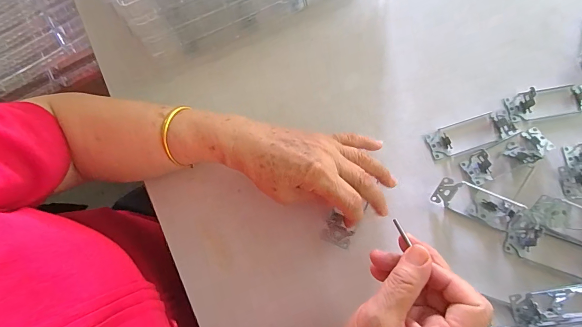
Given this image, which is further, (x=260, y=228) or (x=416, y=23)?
(x=416, y=23)

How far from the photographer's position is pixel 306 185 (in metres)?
0.29

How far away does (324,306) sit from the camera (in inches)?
12.60

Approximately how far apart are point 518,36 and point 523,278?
12.13 inches

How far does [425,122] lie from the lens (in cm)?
37.7

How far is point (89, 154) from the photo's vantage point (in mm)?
315

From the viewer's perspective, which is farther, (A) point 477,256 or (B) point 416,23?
(B) point 416,23

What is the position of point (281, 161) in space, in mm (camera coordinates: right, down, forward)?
(-9, -2, 288)

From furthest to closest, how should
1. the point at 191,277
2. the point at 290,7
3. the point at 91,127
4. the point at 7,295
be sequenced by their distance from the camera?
the point at 290,7
the point at 191,277
the point at 91,127
the point at 7,295

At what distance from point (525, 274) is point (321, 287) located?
0.22 m

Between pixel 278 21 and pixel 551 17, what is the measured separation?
0.37m

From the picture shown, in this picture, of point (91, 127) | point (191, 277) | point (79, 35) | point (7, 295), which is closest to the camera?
point (7, 295)

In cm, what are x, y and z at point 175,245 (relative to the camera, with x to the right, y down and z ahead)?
(-13.5, 9.6, 35.7)

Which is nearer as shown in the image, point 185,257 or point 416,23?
point 185,257

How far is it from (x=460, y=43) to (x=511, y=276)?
11.60 inches

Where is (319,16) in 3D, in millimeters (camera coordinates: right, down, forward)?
(39, -200, 416)

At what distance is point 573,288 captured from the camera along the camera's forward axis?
0.30 metres

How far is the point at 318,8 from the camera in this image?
1.371 ft

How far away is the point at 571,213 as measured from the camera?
1.100 ft

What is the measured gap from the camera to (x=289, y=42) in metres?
0.41

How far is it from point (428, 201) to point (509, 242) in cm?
9.5

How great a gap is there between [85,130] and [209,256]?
187 mm

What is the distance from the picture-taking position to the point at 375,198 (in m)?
0.31
